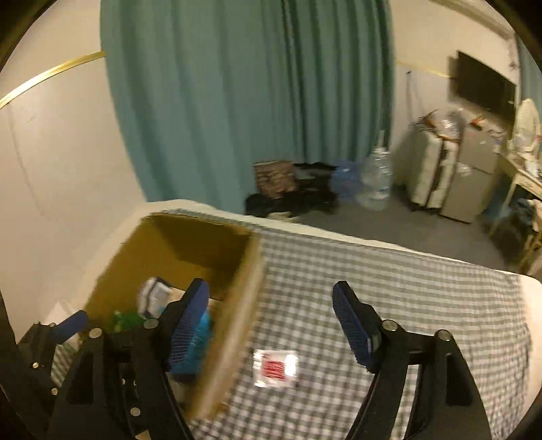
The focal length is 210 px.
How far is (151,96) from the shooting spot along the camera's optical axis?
54.1cm

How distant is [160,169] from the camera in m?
0.701

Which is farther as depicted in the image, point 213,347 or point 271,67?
point 271,67

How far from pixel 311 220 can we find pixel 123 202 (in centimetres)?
117.3

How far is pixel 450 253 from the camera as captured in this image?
112.2 centimetres

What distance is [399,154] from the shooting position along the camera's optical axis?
154.8 centimetres

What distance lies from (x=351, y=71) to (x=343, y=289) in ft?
6.353

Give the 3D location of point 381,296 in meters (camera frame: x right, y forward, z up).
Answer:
(0.192, 0.315, -0.123)

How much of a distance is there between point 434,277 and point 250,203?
126.3 cm

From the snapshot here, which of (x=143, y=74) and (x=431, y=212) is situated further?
(x=431, y=212)

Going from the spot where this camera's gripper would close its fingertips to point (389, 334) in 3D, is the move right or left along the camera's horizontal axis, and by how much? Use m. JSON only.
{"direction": "right", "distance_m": 0.047}

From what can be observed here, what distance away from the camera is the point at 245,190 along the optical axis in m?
1.406

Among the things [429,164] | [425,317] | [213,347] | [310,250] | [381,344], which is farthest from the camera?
[429,164]

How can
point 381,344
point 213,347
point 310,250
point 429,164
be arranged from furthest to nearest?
point 429,164 > point 310,250 > point 213,347 > point 381,344

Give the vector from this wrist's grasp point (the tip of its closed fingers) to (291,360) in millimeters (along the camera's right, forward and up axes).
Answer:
(28, 130, -159)

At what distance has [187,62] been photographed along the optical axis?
0.611m

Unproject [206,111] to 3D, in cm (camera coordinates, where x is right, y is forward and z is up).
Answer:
(-29.7, 81.7, 52.8)

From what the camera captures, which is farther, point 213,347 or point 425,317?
point 425,317

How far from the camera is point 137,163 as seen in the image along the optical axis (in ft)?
2.000

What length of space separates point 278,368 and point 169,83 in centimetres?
91.2

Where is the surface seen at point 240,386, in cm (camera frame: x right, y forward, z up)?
(-4.5, 23.2, -22.8)

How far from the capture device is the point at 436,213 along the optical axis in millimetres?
1382

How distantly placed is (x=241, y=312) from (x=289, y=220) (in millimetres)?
1163

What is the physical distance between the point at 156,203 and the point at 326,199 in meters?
1.195

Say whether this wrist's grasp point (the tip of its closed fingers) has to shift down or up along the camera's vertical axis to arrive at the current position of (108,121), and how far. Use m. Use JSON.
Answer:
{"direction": "up", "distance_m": 0.327}

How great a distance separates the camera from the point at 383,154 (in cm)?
123.3

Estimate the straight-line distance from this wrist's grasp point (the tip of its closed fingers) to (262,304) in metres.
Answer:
0.227
